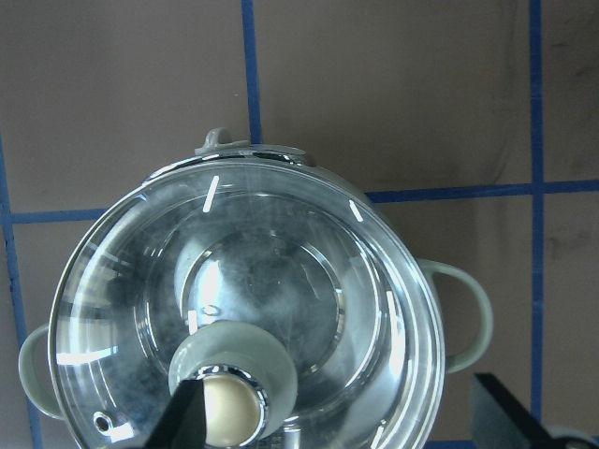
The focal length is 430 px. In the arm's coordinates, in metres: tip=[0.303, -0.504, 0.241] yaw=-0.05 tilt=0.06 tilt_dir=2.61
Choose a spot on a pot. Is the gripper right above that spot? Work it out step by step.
Pot: pixel (246, 273)
Spot straight below the gripper: (331, 282)
Error right in the image ≈ -0.068 m
Error up in the image ≈ 0.008 m
Image right, in the arm's axes = (cos(yaw), sin(yaw)) = (cos(-0.05), sin(-0.05)) = (0.999, -0.050)
Image up, in the arm's axes = (-sin(yaw), cos(yaw)) = (0.050, 0.999)
Move = error right × image right + error up × image up = -0.068 × (0.999, -0.050) + 0.008 × (0.050, 0.999) = (-0.068, 0.011) m
Target = tip + move = (0.303, -0.504) + (-0.068, 0.011) = (0.235, -0.493) m
Distance to move = √((-0.068)² + 0.011²) = 0.069 m
Lined up (within 0.02 m)? 0.069 ≥ 0.02, so no
